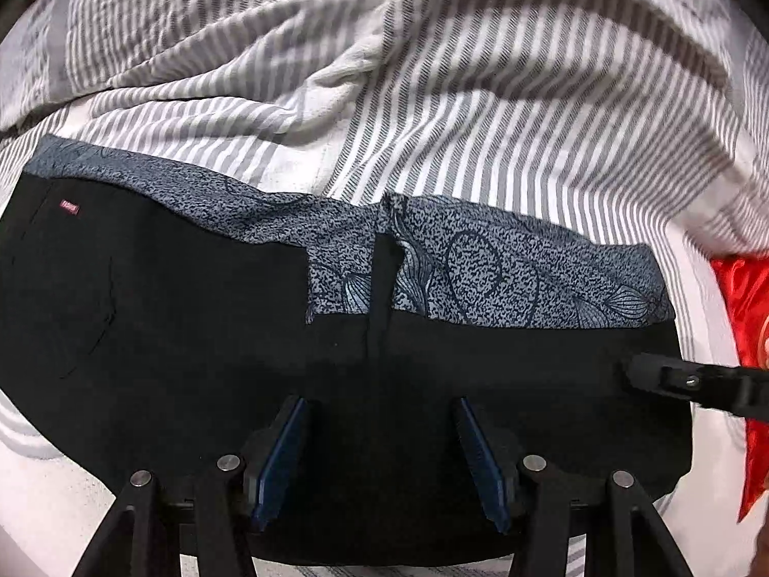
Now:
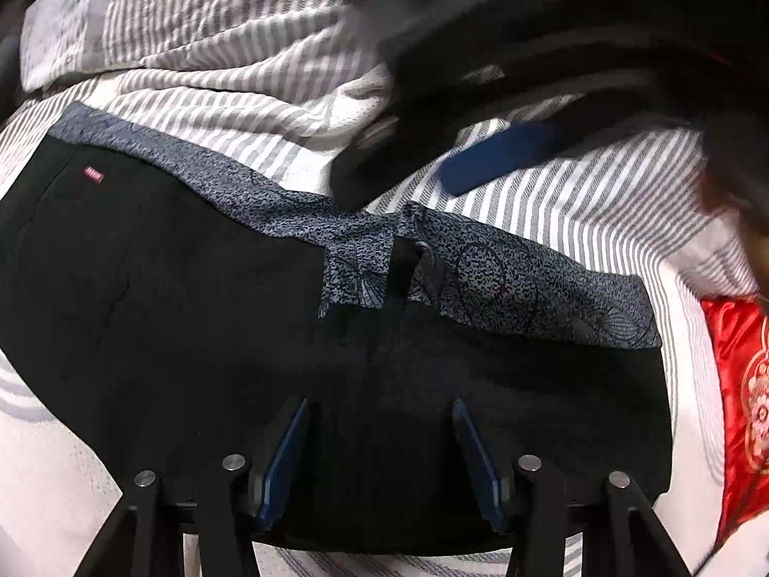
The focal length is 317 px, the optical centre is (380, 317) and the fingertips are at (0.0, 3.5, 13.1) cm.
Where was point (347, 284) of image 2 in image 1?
[330, 292]
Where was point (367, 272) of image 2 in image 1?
[350, 274]
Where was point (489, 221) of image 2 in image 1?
[482, 199]
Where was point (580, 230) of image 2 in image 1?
[580, 198]
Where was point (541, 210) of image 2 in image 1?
[536, 181]
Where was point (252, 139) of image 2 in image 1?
[226, 144]
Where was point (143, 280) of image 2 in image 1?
[128, 302]
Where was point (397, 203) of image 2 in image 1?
[383, 190]
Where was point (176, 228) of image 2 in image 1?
[155, 249]
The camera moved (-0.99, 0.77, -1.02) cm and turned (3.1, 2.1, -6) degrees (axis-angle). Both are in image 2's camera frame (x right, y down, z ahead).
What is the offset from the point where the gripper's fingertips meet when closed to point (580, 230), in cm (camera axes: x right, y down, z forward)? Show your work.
Match in image 1: (580, 198)
Lens distortion: too large to triangulate
Depth by eye ≈ 24.5 cm
Right of the camera ≈ 18.8 cm
Down from the camera ≈ -8.2 cm
From the fingertips = (right, down, depth) - fingertips = (18.8, -8.2, 24.5) - (0.0, 3.5, 13.1) = (18.8, -11.7, 11.4) cm
Between the fingers? no
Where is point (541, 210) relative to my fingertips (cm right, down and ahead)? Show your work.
Match in image 1: (536, 181)
Lens distortion: too large to triangulate
Depth by eye ≈ 23.8 cm
Right of the camera ≈ 13.9 cm
Down from the camera ≈ -9.4 cm
From the fingertips = (right, down, depth) - fingertips = (13.9, -9.4, 23.8) - (0.0, 3.5, 13.1) = (13.9, -12.9, 10.7) cm
Between the fingers? no
